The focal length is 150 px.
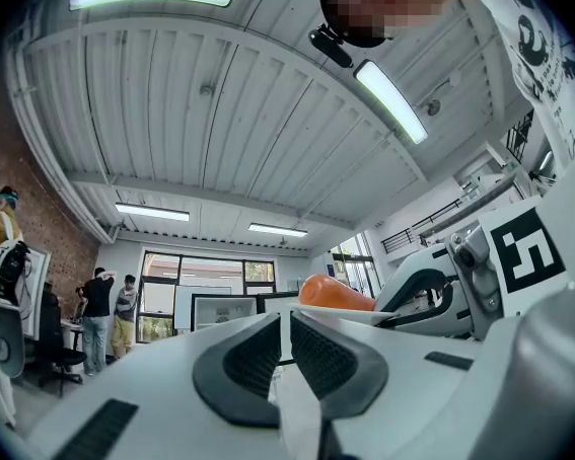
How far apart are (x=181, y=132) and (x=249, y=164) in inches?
36.41

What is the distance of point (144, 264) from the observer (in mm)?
2847

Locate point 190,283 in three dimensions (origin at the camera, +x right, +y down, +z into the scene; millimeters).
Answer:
(-2401, 1297, 3247)

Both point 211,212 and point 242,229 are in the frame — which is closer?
point 211,212

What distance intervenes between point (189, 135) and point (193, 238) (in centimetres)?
267.0

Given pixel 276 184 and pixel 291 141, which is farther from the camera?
pixel 276 184

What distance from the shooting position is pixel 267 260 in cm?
450.6

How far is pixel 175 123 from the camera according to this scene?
1225 millimetres

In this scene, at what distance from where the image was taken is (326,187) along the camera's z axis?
252.1cm

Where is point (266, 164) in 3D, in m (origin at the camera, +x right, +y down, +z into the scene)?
(-0.282, -0.884, 1.973)

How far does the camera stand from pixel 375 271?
7.007 m

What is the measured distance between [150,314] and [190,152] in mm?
3714

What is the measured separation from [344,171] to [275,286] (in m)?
3.479

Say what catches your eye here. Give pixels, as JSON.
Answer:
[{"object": "carrot", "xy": [335, 293]}]

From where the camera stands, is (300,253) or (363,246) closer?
(300,253)

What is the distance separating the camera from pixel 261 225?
2.595 meters

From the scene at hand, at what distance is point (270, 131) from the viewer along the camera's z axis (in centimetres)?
157.0

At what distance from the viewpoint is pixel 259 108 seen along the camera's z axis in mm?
1329
